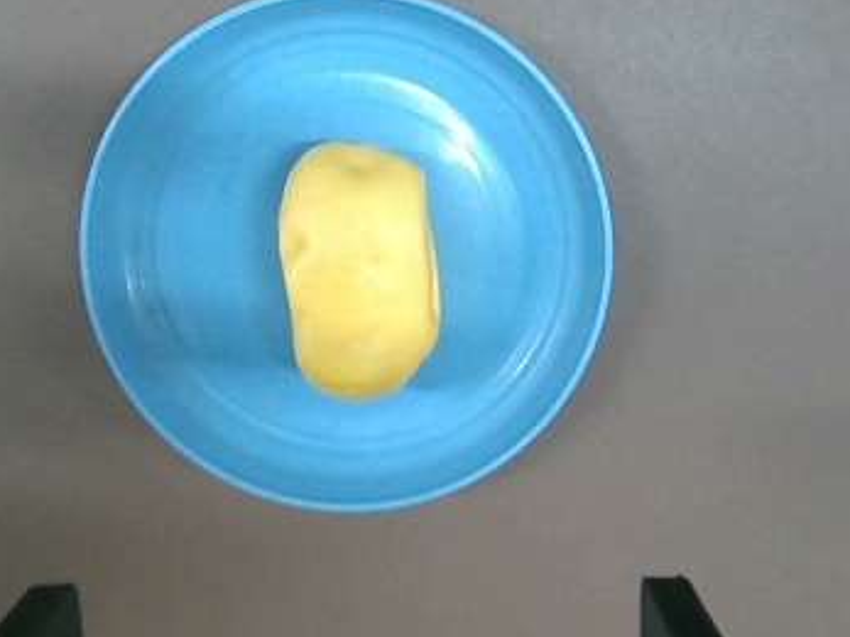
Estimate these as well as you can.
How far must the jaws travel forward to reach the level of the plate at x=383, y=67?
7.9in
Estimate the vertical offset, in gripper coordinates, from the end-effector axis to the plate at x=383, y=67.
up by 4.2in
